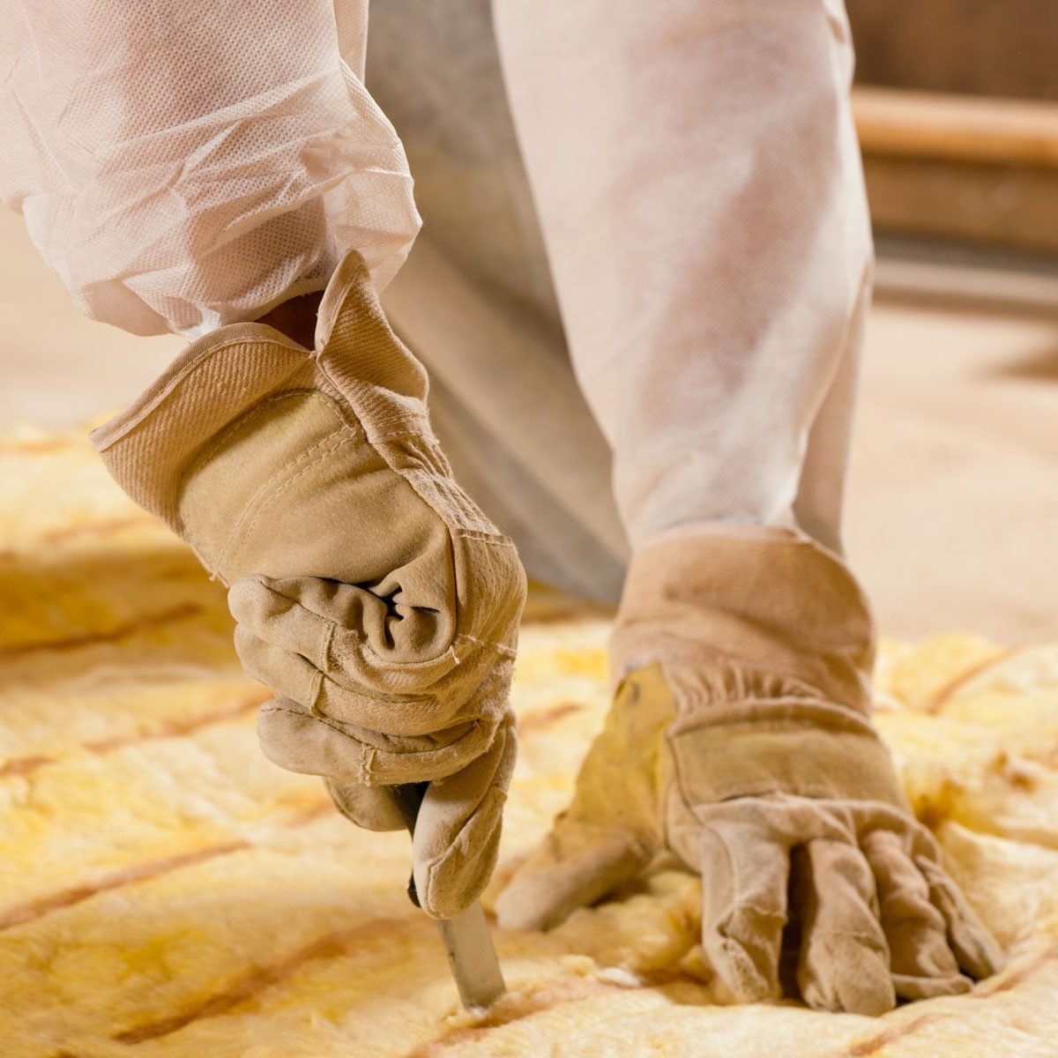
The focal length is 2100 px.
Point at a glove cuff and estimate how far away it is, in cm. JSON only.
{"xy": [256, 380], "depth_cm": 72.6}
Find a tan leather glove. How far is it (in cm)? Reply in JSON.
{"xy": [347, 566], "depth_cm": 73.2}
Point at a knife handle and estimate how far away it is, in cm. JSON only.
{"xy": [409, 815], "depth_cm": 79.6}
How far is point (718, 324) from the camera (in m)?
0.994
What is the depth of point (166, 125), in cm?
70.3
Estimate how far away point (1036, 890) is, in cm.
93.8
